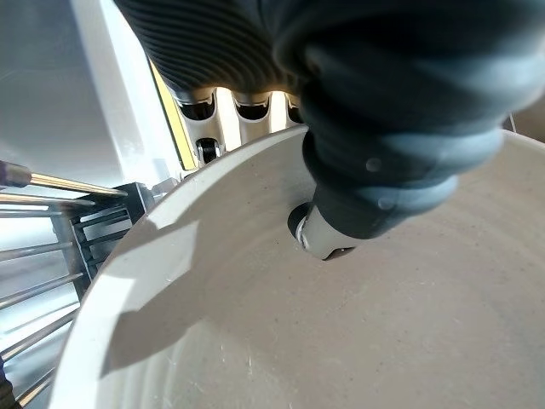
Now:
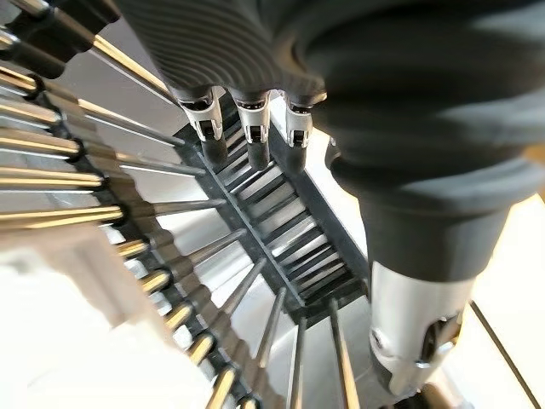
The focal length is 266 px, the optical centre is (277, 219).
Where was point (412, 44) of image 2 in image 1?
on the gripper
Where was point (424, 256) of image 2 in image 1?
on the gripper
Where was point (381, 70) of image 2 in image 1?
on the gripper
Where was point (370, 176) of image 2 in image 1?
on the gripper
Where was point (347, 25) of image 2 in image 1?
on the gripper
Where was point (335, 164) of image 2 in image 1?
on the gripper
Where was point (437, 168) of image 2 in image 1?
on the gripper
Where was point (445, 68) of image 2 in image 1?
on the gripper
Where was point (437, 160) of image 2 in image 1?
on the gripper
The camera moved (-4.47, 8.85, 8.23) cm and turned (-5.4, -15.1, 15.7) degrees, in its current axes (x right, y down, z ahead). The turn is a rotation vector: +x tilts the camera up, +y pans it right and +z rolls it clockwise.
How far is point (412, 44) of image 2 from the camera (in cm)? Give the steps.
Match in image 1: it moves with the camera, so can't triangulate
Estimated depth ~ 4.2 cm
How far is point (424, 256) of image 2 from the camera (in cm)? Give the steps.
Match in image 1: it moves with the camera, so can't triangulate
Estimated depth ~ 7.0 cm
